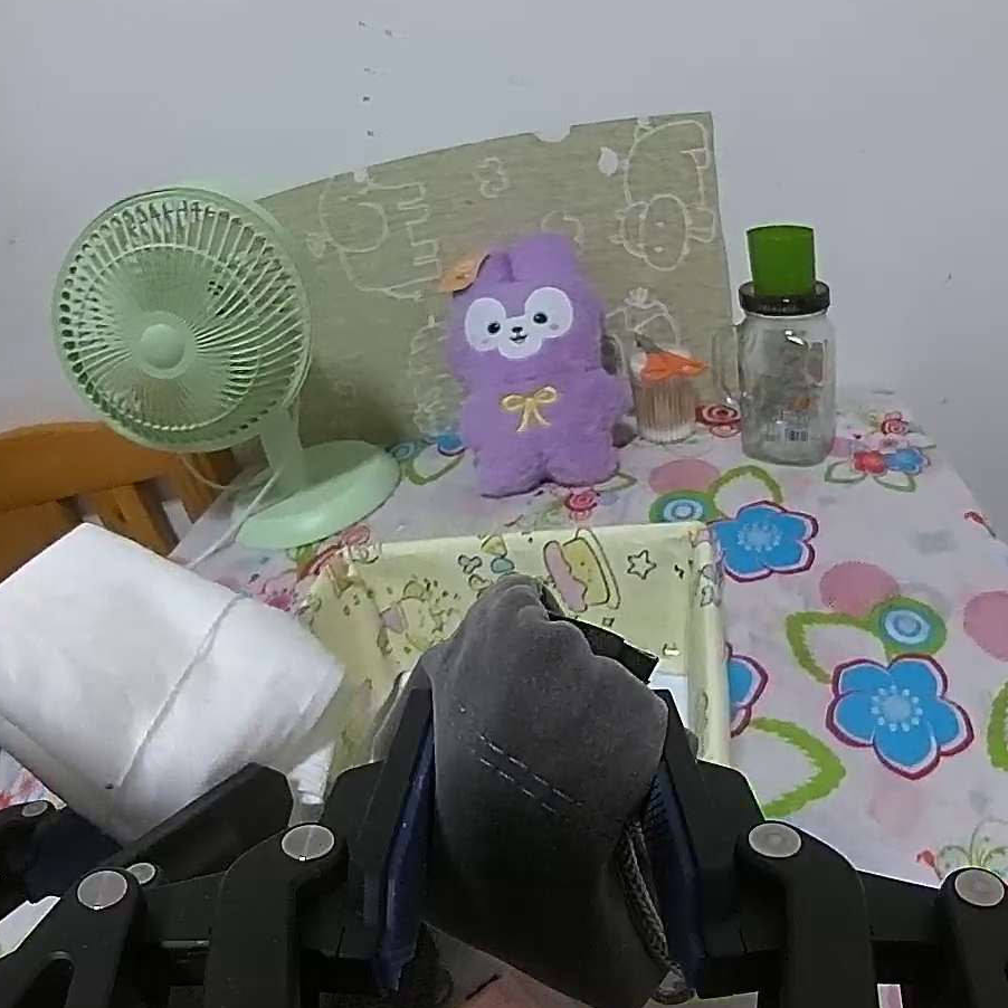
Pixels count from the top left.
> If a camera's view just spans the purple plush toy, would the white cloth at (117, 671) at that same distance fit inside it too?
yes
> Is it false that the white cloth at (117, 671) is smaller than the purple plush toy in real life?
no
